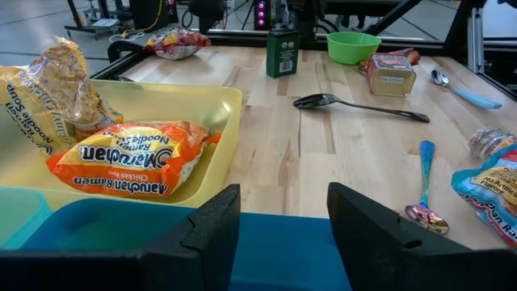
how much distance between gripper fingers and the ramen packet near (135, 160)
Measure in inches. 6.9 inches
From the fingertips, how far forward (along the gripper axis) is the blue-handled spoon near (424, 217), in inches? 4.1 inches
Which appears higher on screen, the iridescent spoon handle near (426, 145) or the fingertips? the iridescent spoon handle near (426, 145)
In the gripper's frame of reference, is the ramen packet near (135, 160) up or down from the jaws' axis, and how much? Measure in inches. 1.4 inches down
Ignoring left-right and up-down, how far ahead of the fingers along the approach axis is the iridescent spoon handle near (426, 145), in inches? 8.7 inches
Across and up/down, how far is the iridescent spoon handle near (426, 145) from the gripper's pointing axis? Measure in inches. 8.0 inches right and 2.2 inches down
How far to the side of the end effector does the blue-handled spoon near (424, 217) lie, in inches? 5.4 inches right
